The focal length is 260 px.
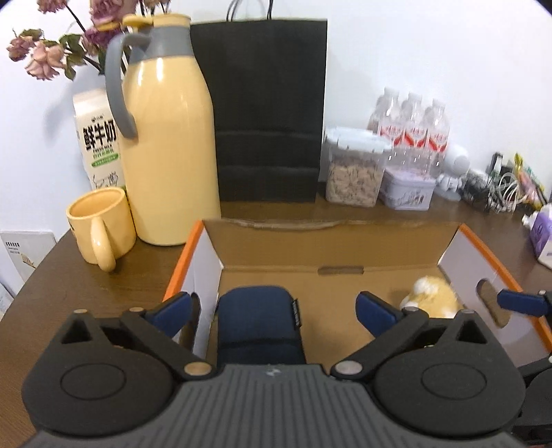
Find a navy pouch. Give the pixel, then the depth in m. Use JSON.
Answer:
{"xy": [257, 321], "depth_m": 0.202}

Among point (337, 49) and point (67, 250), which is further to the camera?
point (337, 49)

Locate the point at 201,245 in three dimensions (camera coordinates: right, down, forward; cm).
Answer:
(-7.2, 1.5, 25.0)

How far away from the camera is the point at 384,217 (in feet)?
1.412

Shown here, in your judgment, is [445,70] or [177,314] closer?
[177,314]

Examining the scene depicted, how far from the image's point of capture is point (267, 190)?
17.85 inches

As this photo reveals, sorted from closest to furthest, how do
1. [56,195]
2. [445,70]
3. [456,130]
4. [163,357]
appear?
[163,357], [445,70], [456,130], [56,195]

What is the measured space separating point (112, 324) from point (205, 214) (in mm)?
282

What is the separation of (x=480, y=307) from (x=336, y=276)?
0.185 m

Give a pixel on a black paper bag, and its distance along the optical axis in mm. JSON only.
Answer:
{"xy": [269, 110], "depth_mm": 386}

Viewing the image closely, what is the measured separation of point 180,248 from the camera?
1.110ft

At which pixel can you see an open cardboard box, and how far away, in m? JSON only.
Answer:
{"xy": [345, 248], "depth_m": 0.288}

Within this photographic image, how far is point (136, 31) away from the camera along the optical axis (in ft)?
0.683

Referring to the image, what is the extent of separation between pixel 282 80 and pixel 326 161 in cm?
17.7

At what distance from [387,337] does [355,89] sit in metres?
0.523

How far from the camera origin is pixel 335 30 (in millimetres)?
390

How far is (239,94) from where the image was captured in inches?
14.71

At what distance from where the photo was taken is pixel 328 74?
0.445 meters

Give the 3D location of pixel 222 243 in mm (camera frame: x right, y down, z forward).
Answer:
(-57, 14, 280)

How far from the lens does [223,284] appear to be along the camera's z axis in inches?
11.05

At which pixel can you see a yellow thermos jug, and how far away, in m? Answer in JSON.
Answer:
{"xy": [169, 148], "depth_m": 0.278}

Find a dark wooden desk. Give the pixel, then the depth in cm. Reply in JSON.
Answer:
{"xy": [69, 286], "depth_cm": 25.6}
